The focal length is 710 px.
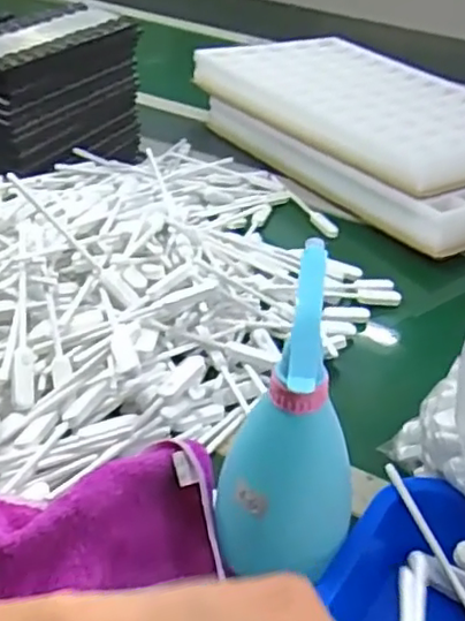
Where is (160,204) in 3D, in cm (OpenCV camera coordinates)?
(-6.6, -9.8, 66.0)

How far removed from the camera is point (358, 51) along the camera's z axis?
1.033m

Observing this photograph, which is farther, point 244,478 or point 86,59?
point 86,59

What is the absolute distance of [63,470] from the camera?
478 mm

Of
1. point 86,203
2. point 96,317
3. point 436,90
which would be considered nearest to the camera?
point 96,317

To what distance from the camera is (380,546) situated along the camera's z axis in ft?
1.401

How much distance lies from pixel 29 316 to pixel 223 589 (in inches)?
13.10

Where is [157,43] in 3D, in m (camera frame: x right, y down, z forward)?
(-0.139, -0.495, 1.312)

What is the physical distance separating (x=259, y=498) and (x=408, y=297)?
35.7 centimetres

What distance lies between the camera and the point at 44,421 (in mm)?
502

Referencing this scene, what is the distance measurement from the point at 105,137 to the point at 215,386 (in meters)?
0.366

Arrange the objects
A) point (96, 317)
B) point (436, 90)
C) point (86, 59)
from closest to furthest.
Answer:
point (96, 317) < point (86, 59) < point (436, 90)

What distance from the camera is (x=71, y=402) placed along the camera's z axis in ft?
1.665

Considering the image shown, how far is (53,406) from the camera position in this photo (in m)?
0.508

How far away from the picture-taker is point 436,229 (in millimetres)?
738

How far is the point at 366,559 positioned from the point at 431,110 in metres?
0.626

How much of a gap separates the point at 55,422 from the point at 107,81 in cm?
40.6

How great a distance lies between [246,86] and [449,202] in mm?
322

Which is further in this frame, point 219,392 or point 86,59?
point 86,59

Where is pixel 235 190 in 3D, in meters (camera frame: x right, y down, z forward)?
(0.004, -0.139, 0.819)

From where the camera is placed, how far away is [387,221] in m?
0.782

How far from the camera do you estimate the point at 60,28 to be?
716 mm

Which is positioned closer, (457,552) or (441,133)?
(457,552)
